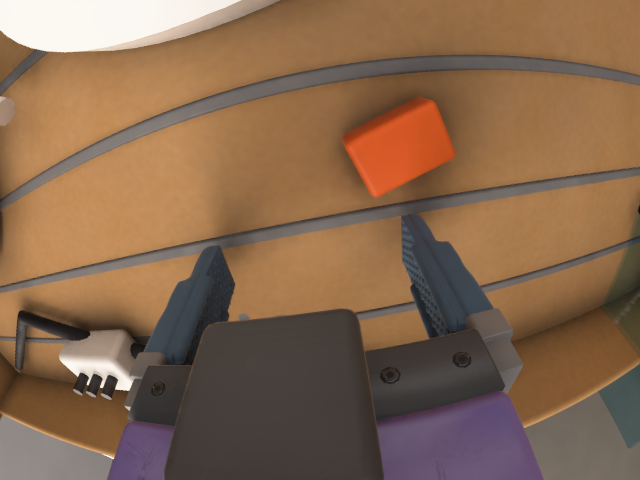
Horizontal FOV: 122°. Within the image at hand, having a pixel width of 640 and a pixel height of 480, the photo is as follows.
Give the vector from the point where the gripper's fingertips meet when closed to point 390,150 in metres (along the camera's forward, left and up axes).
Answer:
(-0.035, -0.034, 0.045)

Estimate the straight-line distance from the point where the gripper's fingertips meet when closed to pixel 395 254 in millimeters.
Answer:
52

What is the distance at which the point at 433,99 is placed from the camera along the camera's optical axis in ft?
0.424

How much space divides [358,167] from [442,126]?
0.042 metres

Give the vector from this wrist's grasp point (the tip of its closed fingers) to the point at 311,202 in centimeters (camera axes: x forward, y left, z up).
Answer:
(-0.2, 0.1, 2.6)

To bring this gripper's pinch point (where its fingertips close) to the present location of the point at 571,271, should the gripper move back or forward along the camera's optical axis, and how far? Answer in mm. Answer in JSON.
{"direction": "forward", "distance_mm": 34}

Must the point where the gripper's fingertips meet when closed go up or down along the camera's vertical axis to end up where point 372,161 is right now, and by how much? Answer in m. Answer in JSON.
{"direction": "up", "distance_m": 0.041}

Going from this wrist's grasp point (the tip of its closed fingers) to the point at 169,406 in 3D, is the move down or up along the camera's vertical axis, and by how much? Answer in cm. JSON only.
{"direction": "down", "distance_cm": 3.6}

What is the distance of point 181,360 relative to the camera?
92 mm

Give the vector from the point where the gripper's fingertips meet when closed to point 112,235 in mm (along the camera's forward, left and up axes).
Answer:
(4, 129, 10)

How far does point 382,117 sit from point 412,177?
3.0cm

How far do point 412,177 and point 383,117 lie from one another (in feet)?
0.099

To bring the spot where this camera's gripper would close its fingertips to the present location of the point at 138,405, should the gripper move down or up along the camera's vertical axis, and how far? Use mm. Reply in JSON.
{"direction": "down", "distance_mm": 38}

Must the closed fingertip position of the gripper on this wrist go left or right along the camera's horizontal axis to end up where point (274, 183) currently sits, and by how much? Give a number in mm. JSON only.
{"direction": "left", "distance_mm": 19}

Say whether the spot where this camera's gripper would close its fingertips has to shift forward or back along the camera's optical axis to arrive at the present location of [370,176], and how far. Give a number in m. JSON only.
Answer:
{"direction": "back", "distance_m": 0.029}

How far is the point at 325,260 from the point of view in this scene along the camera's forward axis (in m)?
0.176

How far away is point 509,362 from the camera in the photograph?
6.7 centimetres

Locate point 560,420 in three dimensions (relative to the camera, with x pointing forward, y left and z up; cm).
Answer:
(116.4, -144.1, -108.1)

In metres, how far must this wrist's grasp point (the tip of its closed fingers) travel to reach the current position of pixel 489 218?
0.110

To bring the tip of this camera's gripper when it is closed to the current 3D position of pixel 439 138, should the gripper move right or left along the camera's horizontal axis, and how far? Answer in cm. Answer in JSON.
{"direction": "right", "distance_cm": 5.6}
